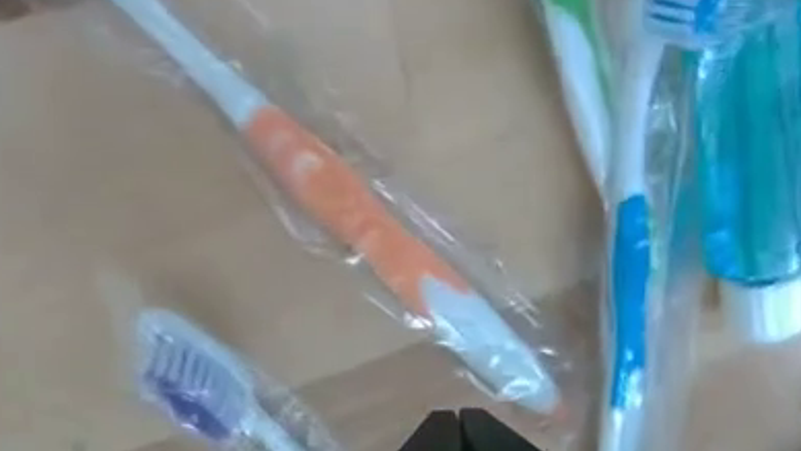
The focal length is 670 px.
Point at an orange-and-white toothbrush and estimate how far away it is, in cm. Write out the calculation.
Location: (318, 178)
Edges: (275, 178), (314, 136)
Size in the image = √((314 - 275)² + (178 - 136)²) = 57 px
Actual size ≈ 1.2 cm
Distance = focal length · actual size / size in the image = 670 · 1.2 / 57 = 14.1 cm
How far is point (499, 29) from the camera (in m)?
0.14
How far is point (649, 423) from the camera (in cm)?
21.3
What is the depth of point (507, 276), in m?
0.17
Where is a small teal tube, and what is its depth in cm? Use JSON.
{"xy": [756, 71], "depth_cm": 14.3}
